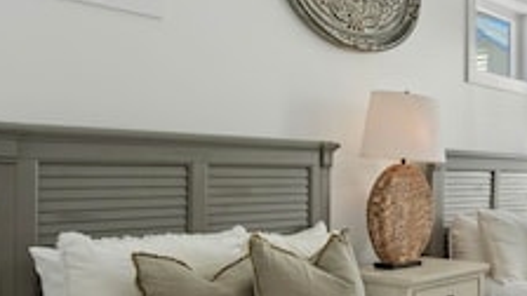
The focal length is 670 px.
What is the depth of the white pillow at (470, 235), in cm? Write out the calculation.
Edges: (467, 214), (467, 261)
Real span ≈ 25.0 cm
Span in pixels = 261 - 214 = 47 px
Distance = focal length * real span / span in pixels = 670 * 25.0 / 47 = 356.4 cm
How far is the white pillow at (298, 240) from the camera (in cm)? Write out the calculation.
Edges: (267, 242), (331, 232)
Real span ≈ 22.8 cm
Span in pixels = sqrt((331 - 267)^2 + (242 - 232)^2) = 65 px
Distance = focal length * real span / span in pixels = 670 * 22.8 / 65 = 235.0 cm
